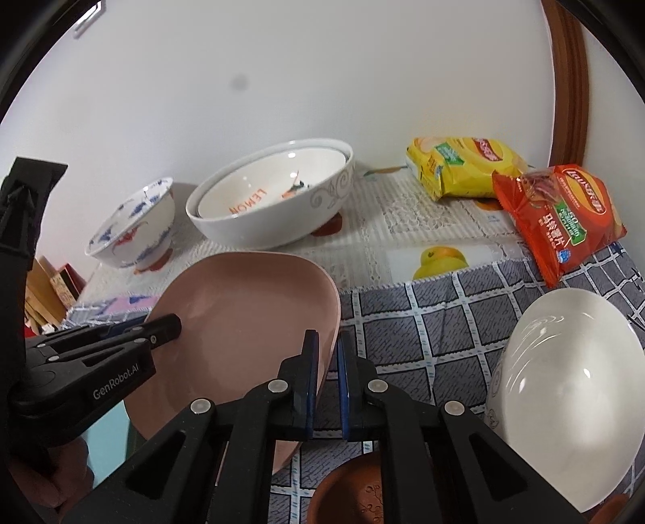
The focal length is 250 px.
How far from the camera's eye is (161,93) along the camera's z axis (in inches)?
9.46

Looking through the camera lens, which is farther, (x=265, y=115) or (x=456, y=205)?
(x=265, y=115)

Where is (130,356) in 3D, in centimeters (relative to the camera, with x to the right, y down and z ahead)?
(-8.1, 3.4, 7.5)

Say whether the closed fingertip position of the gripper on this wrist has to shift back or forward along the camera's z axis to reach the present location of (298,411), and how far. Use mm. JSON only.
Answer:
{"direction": "back", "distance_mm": 60}

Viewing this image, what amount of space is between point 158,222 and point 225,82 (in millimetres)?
219

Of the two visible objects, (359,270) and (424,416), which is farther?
(359,270)

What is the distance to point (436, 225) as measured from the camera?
235mm

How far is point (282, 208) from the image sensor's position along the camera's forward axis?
0.189 metres

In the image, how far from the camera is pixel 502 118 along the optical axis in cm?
27.8

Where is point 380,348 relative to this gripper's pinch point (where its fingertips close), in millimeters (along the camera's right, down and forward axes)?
(34, 12, 27)

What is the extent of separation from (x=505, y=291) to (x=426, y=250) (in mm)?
77

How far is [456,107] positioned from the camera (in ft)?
0.917

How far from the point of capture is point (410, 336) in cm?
15.8

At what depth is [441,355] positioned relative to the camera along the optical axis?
144mm

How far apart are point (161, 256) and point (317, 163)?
0.264 m

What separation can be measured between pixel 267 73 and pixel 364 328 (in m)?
0.342

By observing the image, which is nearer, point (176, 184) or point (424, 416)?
point (424, 416)

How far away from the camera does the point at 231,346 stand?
162 millimetres

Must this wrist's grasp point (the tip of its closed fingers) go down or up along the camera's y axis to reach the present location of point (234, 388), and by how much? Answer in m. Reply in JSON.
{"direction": "down", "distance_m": 0.039}

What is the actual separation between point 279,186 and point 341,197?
14.0 cm

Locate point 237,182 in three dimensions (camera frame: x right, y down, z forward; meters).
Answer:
(-0.124, -0.127, 0.310)

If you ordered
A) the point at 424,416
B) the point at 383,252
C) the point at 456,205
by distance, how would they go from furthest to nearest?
the point at 456,205 > the point at 383,252 > the point at 424,416

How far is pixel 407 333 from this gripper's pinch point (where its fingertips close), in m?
0.061

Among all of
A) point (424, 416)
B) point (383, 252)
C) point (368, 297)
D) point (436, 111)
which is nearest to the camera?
point (424, 416)

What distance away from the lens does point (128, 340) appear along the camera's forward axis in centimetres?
9.5

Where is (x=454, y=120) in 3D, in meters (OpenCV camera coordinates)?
(0.197, -0.241, 0.295)

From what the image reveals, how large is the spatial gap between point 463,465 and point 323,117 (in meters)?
0.378
